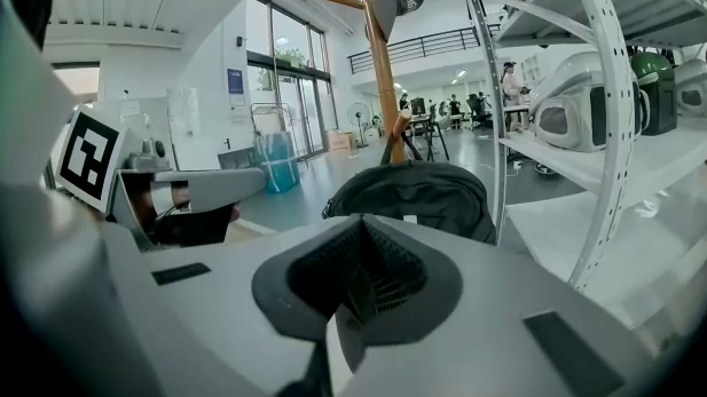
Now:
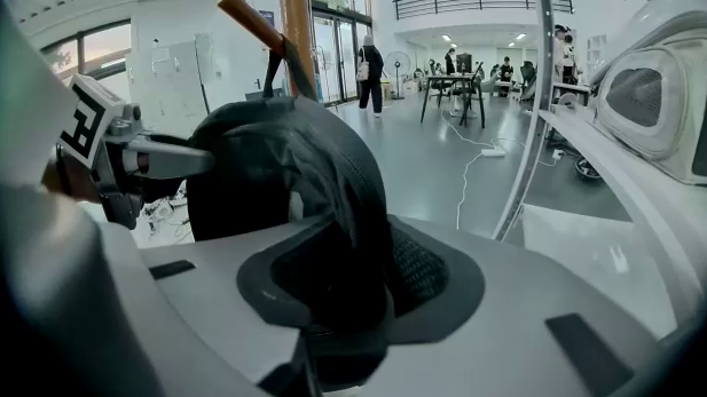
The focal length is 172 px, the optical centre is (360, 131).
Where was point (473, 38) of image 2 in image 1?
[421, 82]
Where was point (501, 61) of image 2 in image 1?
[448, 98]
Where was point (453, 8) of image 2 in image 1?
[401, 59]
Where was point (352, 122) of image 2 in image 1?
[321, 175]
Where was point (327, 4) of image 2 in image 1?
[289, 62]
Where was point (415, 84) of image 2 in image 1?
[375, 130]
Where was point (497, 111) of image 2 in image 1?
[454, 142]
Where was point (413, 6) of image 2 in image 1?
[365, 60]
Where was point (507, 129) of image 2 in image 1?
[466, 155]
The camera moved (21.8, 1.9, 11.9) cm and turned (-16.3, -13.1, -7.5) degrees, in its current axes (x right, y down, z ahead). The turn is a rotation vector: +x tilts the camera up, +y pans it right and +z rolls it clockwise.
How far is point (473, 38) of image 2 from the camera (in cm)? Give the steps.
Same point in image 1: (421, 82)
Lens distortion: too large to triangulate
Depth by eye ≈ 432.5 cm
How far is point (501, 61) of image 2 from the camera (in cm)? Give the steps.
Same point in image 1: (448, 98)
Lens distortion: too large to triangulate
Depth by eye ≈ 397.4 cm
